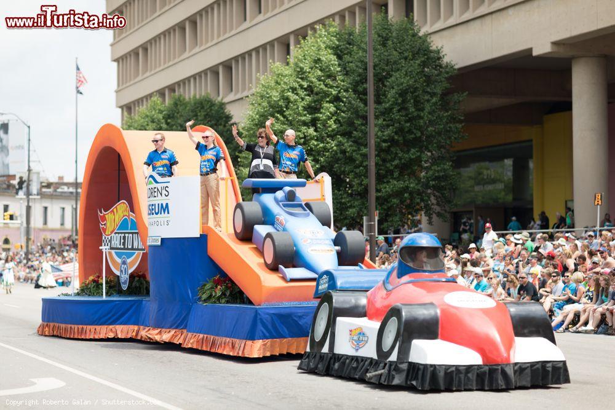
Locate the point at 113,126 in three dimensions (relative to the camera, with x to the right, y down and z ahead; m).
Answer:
(-4.17, -1.68, 20.56)

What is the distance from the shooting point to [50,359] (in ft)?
50.4

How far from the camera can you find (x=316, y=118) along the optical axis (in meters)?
38.7

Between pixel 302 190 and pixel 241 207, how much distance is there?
3.00m

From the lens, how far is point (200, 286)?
1644 cm

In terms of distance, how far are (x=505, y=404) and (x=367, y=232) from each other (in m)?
18.7

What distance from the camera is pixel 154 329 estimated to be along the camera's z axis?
17391mm

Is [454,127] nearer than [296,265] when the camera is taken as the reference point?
No

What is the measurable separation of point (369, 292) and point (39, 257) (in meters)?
65.1

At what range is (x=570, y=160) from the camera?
46.3 meters

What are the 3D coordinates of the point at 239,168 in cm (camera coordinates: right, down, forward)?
(-306, -166, 4306)

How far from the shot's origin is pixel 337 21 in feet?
157

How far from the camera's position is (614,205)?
42750mm

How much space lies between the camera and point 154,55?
75188 millimetres

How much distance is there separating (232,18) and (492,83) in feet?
79.9

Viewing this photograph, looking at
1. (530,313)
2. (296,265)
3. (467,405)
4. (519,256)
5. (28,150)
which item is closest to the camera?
(467,405)

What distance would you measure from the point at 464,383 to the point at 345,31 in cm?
3075

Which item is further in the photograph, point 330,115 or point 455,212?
point 455,212

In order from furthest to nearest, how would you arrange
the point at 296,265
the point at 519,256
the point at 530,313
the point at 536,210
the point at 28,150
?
1. the point at 28,150
2. the point at 536,210
3. the point at 519,256
4. the point at 296,265
5. the point at 530,313

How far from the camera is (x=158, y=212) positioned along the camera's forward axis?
17.4 meters

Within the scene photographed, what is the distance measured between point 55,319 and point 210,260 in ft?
16.2

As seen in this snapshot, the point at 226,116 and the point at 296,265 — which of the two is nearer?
the point at 296,265

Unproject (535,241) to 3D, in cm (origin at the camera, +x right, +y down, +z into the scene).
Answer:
(713, 113, 2994)
